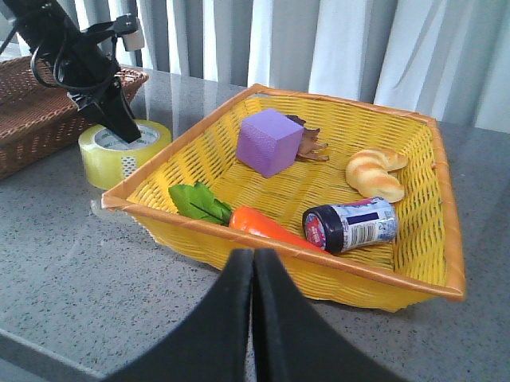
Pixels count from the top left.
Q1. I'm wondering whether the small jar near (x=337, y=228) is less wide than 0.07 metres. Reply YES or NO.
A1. YES

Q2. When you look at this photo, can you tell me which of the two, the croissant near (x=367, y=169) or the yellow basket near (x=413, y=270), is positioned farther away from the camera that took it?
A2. The croissant

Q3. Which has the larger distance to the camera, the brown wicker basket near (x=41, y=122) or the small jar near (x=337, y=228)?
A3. The brown wicker basket

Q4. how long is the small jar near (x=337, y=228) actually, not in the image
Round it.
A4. ~0.09 metres

